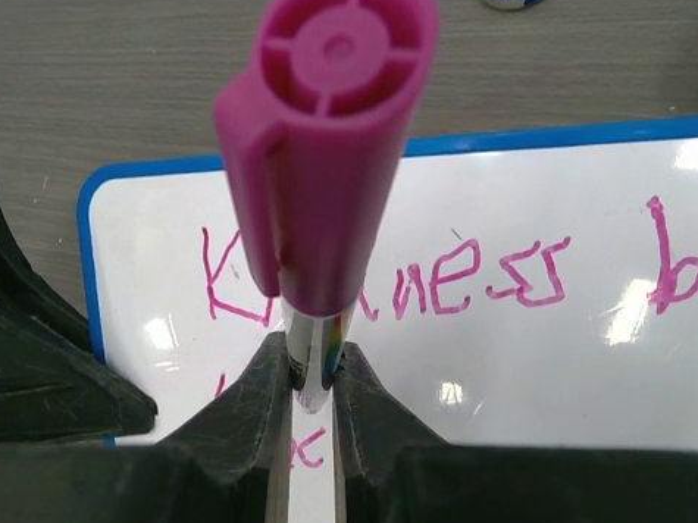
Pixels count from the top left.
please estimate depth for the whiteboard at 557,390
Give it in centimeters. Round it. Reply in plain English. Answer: The estimated depth of the whiteboard at 557,390 from the camera is 18 centimeters.
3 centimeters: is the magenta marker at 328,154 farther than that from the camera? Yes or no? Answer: yes
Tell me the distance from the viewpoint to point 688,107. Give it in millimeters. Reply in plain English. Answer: From where the picture was taken, point 688,107 is about 327 millimeters away.
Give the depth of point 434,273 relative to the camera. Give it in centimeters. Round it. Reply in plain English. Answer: From the viewpoint of this photo, point 434,273 is 19 centimeters away.
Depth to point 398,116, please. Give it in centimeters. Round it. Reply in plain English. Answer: Looking through the camera, point 398,116 is about 5 centimeters away.
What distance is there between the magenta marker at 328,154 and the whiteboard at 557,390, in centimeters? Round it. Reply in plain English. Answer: Straight-line distance, the magenta marker at 328,154 to the whiteboard at 557,390: 16 centimeters.
